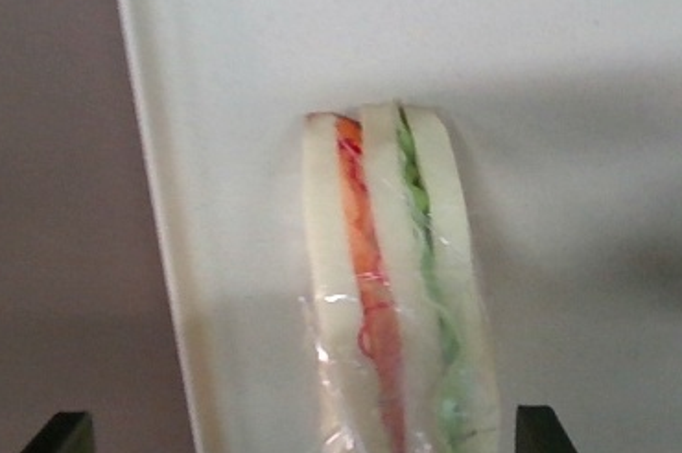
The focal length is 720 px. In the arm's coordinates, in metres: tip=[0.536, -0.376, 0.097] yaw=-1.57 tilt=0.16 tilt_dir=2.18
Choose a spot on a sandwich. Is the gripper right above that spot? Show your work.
Sandwich: pixel (404, 350)
Where the gripper would land: (319, 334)
Error right in the picture ~ 0.023 m
Error up in the picture ~ -0.001 m
Picture right, in the arm's axes = (cos(yaw), sin(yaw)) = (cos(-1.57), sin(-1.57)) = (0.001, -1.000)
Picture up, in the arm's axes = (-sin(yaw), cos(yaw)) = (1.000, 0.001)
Move = error right * picture right + error up * picture up = 0.023 * (0.001, -1.000) + (-0.001) * (1.000, 0.001) = (-0.001, -0.023) m
Target = tip + move = (0.536, -0.376) + (-0.001, -0.023) = (0.535, -0.399) m
Length of the move = sqrt((-0.001)**2 + (-0.023)**2) = 0.023 m
Lined up (within 0.02 m)? 0.023 >= 0.02, so no
